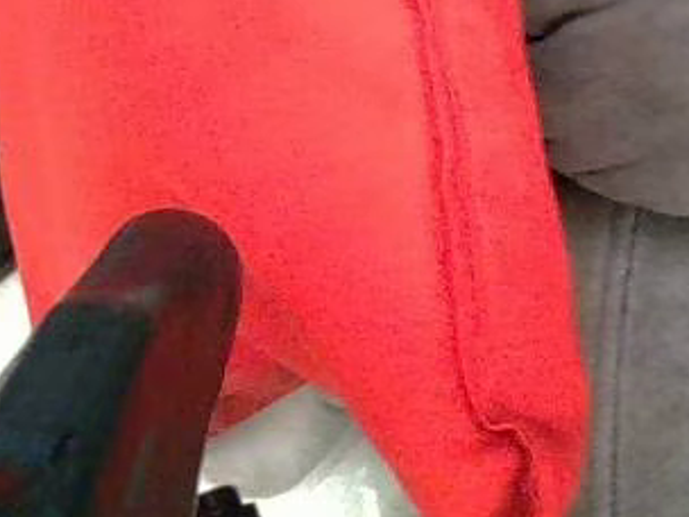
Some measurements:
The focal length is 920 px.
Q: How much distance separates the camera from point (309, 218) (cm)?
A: 15.6
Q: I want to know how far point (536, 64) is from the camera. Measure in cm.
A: 15.6
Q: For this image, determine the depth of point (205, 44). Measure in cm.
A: 17.6
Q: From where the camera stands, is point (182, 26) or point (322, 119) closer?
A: point (322, 119)
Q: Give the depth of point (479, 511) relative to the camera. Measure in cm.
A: 13.6
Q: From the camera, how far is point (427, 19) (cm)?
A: 14.3
